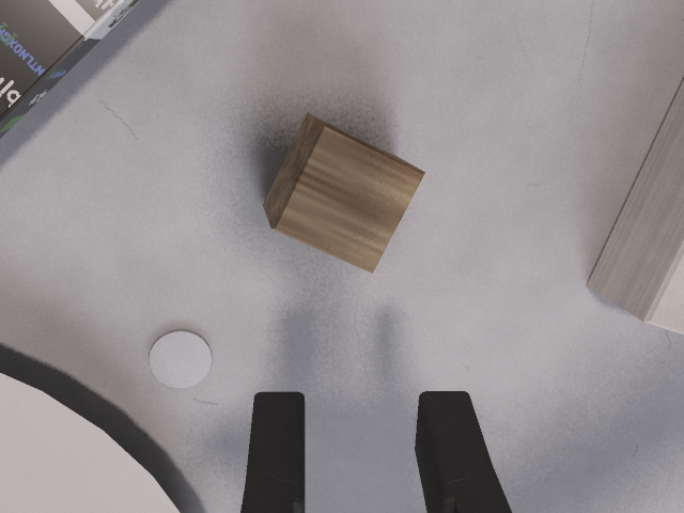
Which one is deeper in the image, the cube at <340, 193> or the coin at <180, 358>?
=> coin
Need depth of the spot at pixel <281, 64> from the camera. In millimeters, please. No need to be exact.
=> 220
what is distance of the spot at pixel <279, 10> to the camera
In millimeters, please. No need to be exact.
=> 216
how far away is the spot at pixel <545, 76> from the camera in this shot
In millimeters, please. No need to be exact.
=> 237
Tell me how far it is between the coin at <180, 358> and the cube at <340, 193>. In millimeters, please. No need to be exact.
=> 84
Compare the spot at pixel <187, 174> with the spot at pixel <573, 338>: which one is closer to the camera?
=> spot at pixel <187, 174>
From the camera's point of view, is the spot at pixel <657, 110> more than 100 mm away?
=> Yes.
